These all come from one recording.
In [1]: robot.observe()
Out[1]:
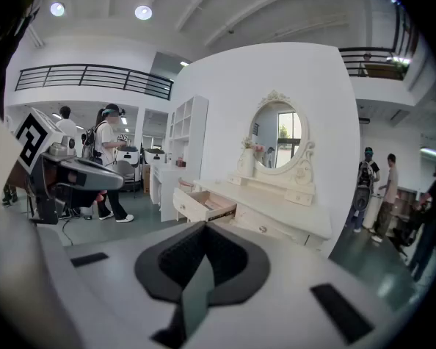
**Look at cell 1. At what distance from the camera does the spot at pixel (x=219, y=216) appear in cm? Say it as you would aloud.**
sixty centimetres

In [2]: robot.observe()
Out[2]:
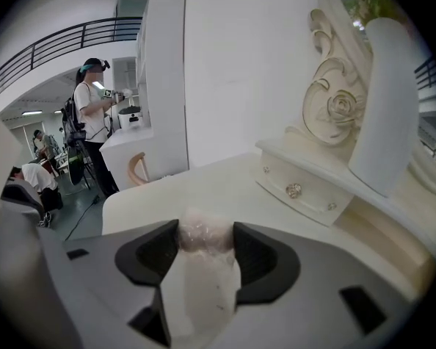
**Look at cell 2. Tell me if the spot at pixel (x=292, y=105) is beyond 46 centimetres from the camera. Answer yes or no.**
no

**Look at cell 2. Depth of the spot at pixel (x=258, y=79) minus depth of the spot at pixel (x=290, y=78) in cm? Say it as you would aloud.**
six centimetres

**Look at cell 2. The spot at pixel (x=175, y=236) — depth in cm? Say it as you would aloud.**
nine centimetres

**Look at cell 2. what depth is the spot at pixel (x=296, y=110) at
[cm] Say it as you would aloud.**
twenty-two centimetres

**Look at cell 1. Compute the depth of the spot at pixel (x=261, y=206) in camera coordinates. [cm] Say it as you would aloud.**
fifty-six centimetres

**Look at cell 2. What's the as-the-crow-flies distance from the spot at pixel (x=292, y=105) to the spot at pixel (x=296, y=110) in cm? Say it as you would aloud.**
two centimetres

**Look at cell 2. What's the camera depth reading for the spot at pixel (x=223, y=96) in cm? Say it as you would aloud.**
forty centimetres

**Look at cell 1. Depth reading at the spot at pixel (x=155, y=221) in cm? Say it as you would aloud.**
one hundred forty-one centimetres

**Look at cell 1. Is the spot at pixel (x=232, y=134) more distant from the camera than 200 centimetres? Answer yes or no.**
no

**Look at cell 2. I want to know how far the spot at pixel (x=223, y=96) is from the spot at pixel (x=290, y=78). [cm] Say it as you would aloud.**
twenty-seven centimetres

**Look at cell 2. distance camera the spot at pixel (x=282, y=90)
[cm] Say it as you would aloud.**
twenty-three centimetres

